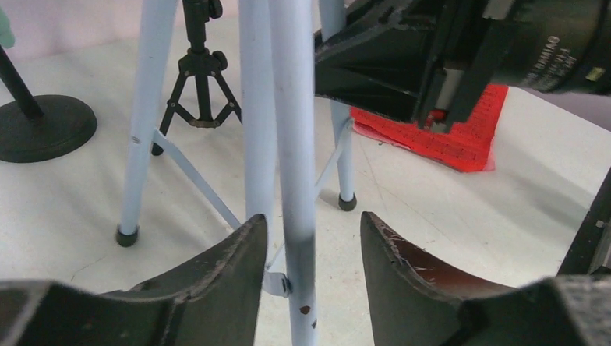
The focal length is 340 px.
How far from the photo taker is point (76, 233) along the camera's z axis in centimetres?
31.9

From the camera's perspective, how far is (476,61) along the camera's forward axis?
0.436 ft

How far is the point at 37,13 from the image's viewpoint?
489 mm

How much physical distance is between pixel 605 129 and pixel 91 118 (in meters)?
0.825

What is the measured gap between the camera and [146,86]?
209mm

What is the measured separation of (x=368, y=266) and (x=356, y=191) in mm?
276

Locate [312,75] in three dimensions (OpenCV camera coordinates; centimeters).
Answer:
(0.2, -3.3, 11.4)

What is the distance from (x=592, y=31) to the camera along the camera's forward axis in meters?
0.125

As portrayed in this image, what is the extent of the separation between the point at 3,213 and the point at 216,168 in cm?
20.3

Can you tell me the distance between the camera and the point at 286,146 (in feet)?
0.395

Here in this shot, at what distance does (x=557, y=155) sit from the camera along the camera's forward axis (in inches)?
19.24

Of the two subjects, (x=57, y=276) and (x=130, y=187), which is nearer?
(x=130, y=187)

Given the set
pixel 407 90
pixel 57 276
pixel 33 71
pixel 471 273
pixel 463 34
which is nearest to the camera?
pixel 463 34

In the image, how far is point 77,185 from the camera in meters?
0.358

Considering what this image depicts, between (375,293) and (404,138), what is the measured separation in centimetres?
38.9

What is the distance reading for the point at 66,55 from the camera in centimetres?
52.9

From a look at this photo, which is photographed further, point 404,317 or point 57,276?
point 57,276

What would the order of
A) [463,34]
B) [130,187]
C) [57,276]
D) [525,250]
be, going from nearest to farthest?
1. [463,34]
2. [130,187]
3. [57,276]
4. [525,250]

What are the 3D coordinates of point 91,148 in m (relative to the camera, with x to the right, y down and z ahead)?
(-0.251, -0.029, 0.399)

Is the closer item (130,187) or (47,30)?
(130,187)

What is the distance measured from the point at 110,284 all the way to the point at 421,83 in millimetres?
292

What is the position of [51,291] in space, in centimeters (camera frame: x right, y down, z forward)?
(-2.6, 1.2, 3.4)

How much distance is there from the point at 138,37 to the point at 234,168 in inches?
14.67
